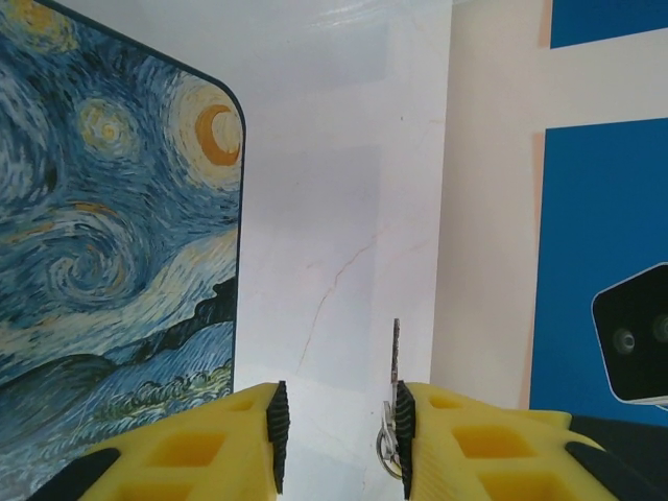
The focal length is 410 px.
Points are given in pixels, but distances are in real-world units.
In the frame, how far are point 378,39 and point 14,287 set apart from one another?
0.387m

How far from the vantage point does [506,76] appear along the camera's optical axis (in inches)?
23.34

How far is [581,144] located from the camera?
21.28 inches

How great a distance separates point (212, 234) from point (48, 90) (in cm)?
5.8

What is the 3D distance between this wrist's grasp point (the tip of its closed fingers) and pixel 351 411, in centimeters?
31.1

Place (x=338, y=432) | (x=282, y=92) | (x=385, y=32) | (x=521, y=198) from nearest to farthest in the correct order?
(x=282, y=92)
(x=338, y=432)
(x=385, y=32)
(x=521, y=198)

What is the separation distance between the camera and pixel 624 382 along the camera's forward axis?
15.3 cm

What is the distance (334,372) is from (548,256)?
14.50 inches

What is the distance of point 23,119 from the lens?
0.285 ft

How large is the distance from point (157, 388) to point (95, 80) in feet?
0.276

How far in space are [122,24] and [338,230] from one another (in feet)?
0.689

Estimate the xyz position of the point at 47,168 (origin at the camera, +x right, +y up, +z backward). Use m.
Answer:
(-0.064, 0.018, -0.091)

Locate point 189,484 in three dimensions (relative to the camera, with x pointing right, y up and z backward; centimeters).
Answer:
(-2.1, -3.4, -5.9)

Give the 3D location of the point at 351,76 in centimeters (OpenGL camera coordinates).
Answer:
(1.4, 14.8, -35.1)

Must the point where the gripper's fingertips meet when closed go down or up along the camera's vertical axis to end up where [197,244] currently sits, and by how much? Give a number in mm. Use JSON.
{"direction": "up", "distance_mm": 36}

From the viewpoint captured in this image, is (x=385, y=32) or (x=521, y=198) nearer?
(x=385, y=32)

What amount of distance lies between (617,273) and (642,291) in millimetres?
442

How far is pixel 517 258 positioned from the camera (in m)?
0.575

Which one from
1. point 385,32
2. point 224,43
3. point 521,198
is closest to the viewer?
point 224,43

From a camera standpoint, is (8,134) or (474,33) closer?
(8,134)

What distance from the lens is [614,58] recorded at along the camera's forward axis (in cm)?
52.6

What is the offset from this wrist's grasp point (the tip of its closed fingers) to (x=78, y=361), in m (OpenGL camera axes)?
(-0.064, 0.008, -0.006)

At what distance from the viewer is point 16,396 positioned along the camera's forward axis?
0.089m

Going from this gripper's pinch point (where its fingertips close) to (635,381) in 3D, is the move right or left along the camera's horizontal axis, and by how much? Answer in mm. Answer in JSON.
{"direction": "right", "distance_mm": 108}

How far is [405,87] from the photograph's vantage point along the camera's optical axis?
0.455 metres

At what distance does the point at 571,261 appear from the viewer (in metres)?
0.541

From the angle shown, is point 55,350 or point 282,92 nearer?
point 55,350
